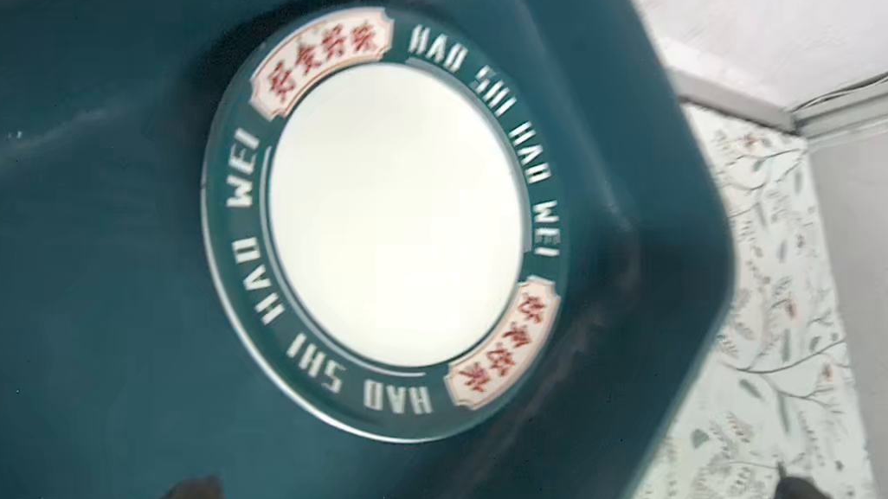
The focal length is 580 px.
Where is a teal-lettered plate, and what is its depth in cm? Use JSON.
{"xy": [383, 201], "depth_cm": 26.6}
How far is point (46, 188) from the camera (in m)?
0.193
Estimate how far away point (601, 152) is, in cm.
36.5
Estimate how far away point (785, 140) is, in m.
0.595
